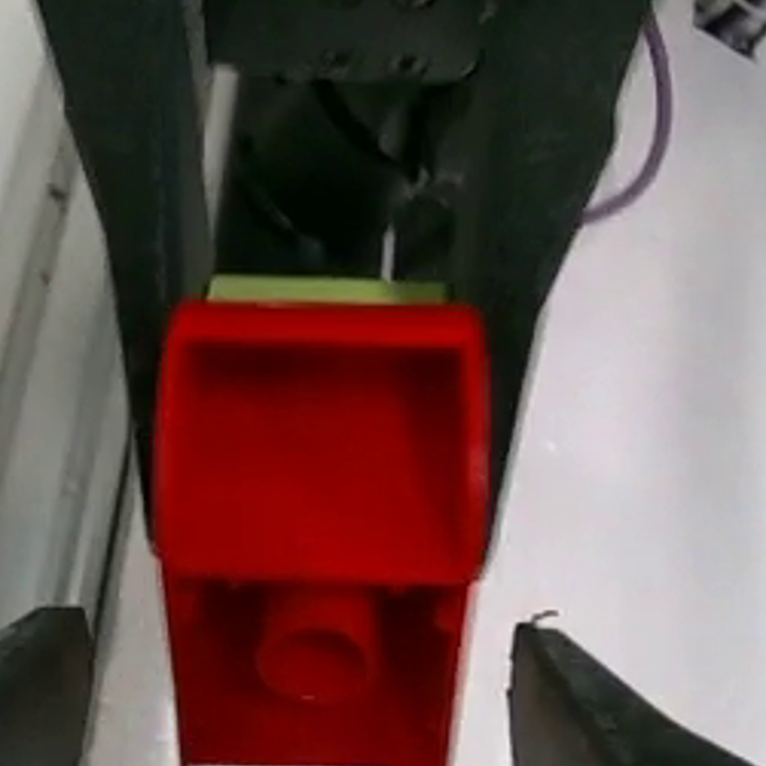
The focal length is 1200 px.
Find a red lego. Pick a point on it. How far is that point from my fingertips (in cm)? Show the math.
Where the fingertips would meet: at (289, 645), depth ≈ 14.9 cm
Red lego: at (321, 425), depth ≈ 12.8 cm
Ahead = object depth - fingertip depth = 12.8 - 14.9 = -2.1 cm
Right of the fingertips ≈ 0.4 cm
Down from the fingertips ≈ -2.6 cm
Distance = √(ahead² + right² + down²) = √((-2.1)² + 0.4² + (-2.6)²) = 3.4 cm
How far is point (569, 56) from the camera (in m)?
0.123
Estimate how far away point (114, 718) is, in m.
0.369
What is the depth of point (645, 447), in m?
0.538
